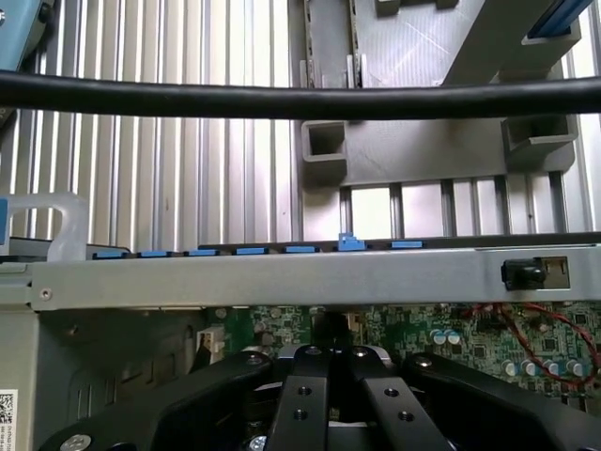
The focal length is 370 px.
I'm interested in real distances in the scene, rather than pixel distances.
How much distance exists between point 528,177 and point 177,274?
27.2cm

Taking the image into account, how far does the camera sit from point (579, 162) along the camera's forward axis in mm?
278

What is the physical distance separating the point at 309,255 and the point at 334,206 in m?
0.179

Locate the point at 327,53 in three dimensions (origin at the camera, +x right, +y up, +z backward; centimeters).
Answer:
(2.2, 14.5, -30.3)

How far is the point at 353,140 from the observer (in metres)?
0.296

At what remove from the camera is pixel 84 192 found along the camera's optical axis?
0.329 m

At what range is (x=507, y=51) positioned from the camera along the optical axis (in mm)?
229

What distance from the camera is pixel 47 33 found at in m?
0.351

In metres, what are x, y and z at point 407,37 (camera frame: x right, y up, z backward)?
(0.087, 0.157, -0.298)

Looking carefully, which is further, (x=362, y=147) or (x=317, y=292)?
(x=362, y=147)

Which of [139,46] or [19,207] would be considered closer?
[19,207]

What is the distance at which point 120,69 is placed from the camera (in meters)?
0.337

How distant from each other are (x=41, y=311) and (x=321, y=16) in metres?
0.294

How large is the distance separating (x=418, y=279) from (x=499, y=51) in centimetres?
19.2

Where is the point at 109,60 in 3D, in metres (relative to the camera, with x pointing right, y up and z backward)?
(-0.177, 0.157, -0.340)

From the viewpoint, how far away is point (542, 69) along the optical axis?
27.5 cm

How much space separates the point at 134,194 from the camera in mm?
322

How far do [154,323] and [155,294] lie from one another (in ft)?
0.340

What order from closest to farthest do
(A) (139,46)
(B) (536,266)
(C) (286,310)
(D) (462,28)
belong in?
(B) (536,266) → (C) (286,310) → (D) (462,28) → (A) (139,46)

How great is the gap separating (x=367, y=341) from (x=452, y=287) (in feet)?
0.522

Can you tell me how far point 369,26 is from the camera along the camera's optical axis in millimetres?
303

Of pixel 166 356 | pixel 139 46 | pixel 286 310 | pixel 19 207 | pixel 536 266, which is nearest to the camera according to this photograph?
pixel 536 266

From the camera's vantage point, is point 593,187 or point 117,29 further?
point 117,29
